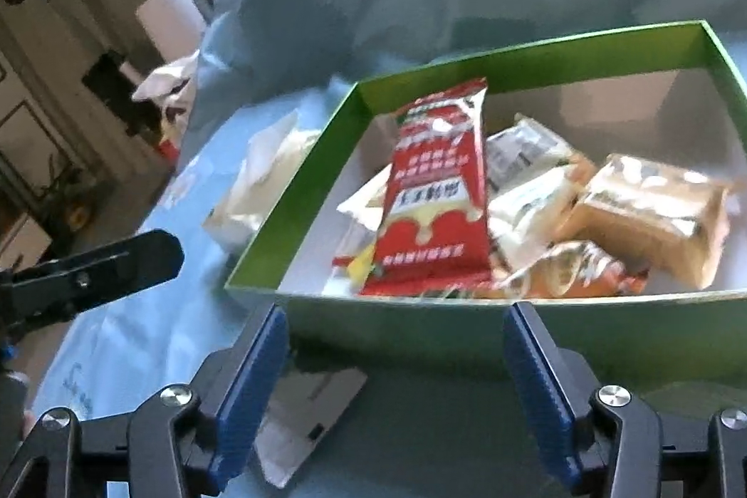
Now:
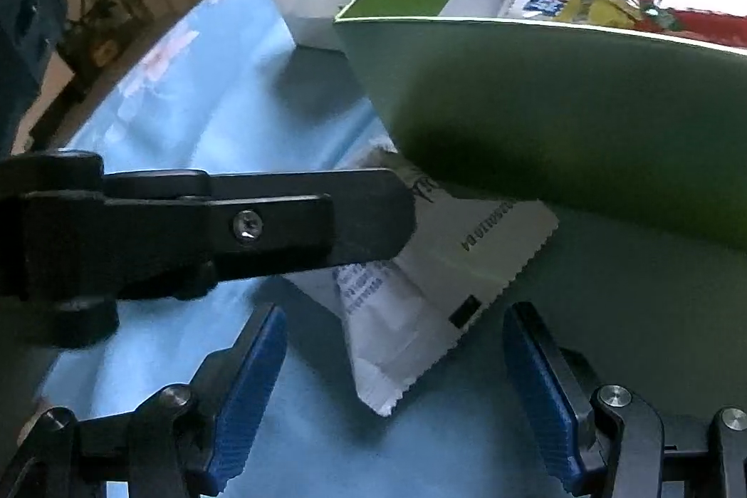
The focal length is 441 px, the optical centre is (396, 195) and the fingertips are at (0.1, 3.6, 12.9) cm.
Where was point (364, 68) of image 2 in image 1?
[249, 307]
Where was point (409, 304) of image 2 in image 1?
[284, 431]
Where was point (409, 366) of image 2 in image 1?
[291, 461]
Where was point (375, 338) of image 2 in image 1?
[270, 448]
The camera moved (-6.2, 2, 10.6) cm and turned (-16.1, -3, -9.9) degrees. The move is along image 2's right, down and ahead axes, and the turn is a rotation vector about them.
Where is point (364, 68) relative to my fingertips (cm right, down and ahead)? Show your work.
Match in image 1: (249, 307)
Lens distortion: too large to triangulate
Depth by eye ≈ 13.0 cm
Right of the camera ≈ -0.9 cm
Down from the camera ≈ -3.9 cm
Offset = (right, down, depth) − fingertips = (-0.9, -3.9, 13.0) − (0.1, 3.6, 12.9) = (-1.0, -7.5, 0.1) cm
Between the fingers? no
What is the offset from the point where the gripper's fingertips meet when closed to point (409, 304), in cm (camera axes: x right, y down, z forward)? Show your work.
Match in image 1: (284, 431)
Lens distortion: too large to triangulate
Depth by eye ≈ 11.4 cm
Right of the camera = (x − centre x) × depth ÷ focal length = (409 − 396) × 11.4 ÷ 441 = 0.3 cm
Down from the camera = (y − centre y) × depth ÷ focal length = (304 − 195) × 11.4 ÷ 441 = 2.8 cm
Offset = (right, down, depth) − fingertips = (0.3, 2.8, 11.4) − (0.1, 3.6, 12.9) = (0.2, -0.8, -1.5) cm
Between the fingers? maybe
